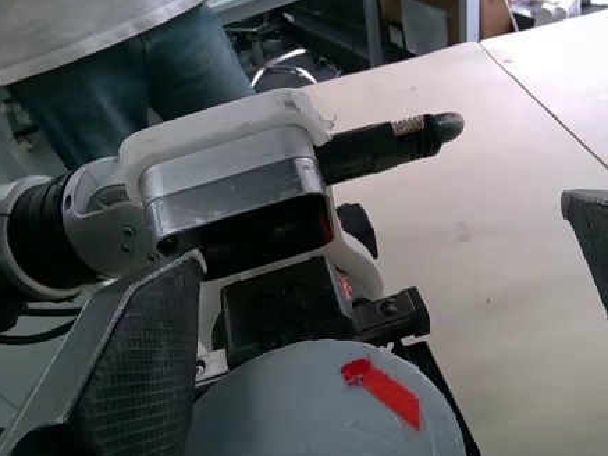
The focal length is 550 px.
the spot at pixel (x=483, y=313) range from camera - 308 mm
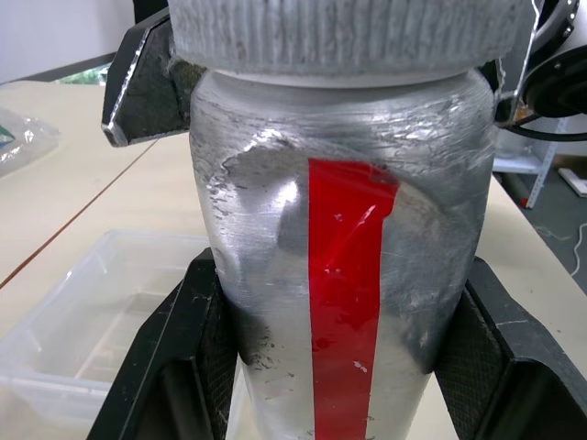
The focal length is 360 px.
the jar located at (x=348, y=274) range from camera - 57 mm
